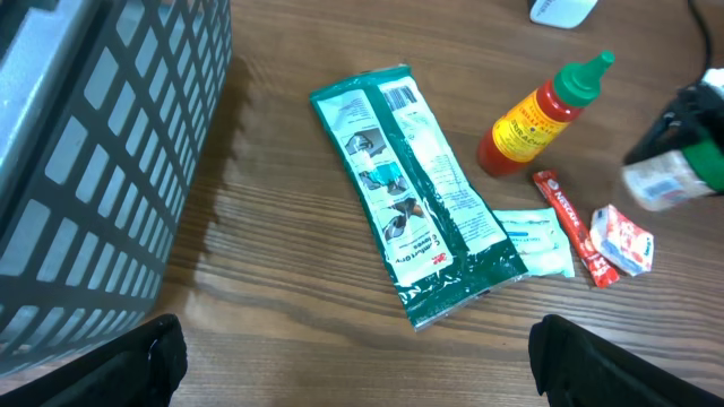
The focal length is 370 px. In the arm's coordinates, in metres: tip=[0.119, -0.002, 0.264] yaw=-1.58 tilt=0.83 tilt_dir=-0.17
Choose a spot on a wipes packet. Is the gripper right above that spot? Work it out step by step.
Wipes packet: pixel (450, 259)
Spot straight below the gripper: (311, 340)
Error right in the picture ~ 0.135 m
Error up in the picture ~ 0.078 m
Picture right, in the arm's axes = (cos(yaw), sin(yaw)) = (cos(-1.58), sin(-1.58)) = (-0.009, -1.000)
Picture up, in the arm's axes = (-sin(yaw), cos(yaw)) = (1.000, -0.009)
Move = error right * picture right + error up * picture up = 0.135 * (-0.009, -1.000) + 0.078 * (1.000, -0.009) = (0.077, -0.136) m
New position = tip + move = (0.119, -0.002) + (0.077, -0.136) = (0.196, -0.138) m
Distance to move = sqrt(0.077**2 + (-0.136)**2) = 0.156 m
Lined up (within 0.02 m)? 0.156 >= 0.02, so no
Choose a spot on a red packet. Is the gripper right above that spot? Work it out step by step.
Red packet: pixel (604, 275)
Spot straight below the gripper: (311, 340)
Error right in the picture ~ 0.336 m
Error up in the picture ~ 0.072 m
Picture right, in the arm's axes = (cos(yaw), sin(yaw)) = (cos(-1.58), sin(-1.58)) = (-0.009, -1.000)
Picture up, in the arm's axes = (-sin(yaw), cos(yaw)) = (1.000, -0.009)
Move = error right * picture right + error up * picture up = 0.336 * (-0.009, -1.000) + 0.072 * (1.000, -0.009) = (0.069, -0.337) m
New position = tip + move = (0.119, -0.002) + (0.069, -0.337) = (0.188, -0.339) m
Distance to move = sqrt(0.069**2 + (-0.337)**2) = 0.344 m
Lined up (within 0.02 m)? 0.344 >= 0.02, so no
